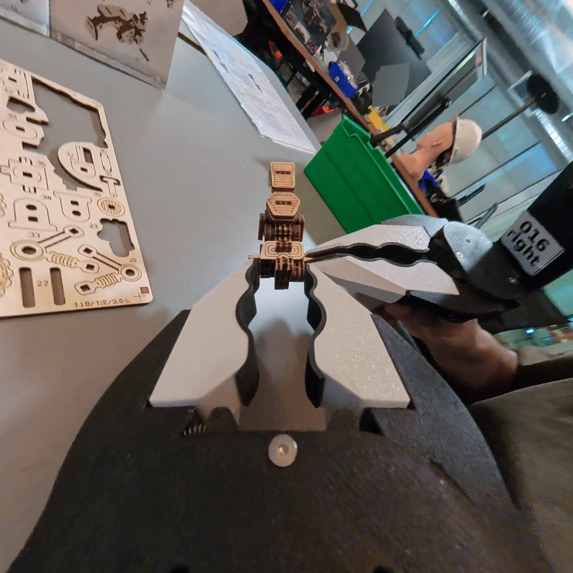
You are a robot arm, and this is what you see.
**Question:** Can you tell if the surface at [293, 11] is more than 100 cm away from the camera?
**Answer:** yes

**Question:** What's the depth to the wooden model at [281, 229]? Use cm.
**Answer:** 13.8 cm

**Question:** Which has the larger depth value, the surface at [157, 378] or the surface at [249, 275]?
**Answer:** the surface at [249, 275]

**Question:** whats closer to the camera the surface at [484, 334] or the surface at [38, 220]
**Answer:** the surface at [38, 220]

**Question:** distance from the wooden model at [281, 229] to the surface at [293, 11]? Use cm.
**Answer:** 249.5 cm

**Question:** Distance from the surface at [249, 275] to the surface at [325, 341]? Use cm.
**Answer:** 5.3 cm

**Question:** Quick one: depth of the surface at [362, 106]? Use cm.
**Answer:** 302.0 cm

